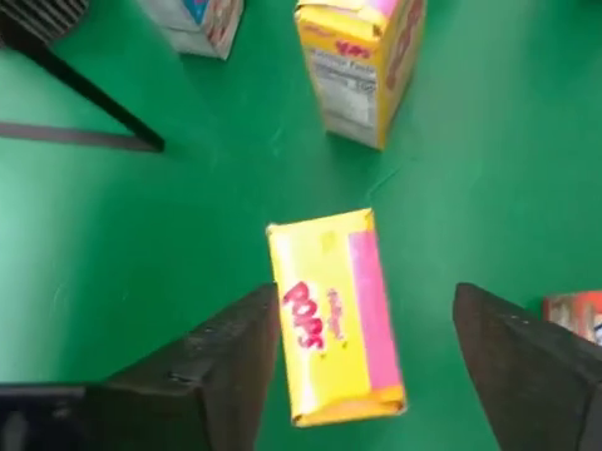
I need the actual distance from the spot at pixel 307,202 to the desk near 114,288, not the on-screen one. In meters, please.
It comes to 0.148m.
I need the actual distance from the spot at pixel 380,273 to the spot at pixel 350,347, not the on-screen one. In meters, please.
It comes to 0.027m.
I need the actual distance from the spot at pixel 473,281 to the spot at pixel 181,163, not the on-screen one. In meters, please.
It comes to 0.217m.
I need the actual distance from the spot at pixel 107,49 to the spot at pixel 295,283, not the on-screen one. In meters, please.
It comes to 0.289m.
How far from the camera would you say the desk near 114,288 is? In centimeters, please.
Around 29.3cm.
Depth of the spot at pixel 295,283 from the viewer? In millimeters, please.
Around 143mm.
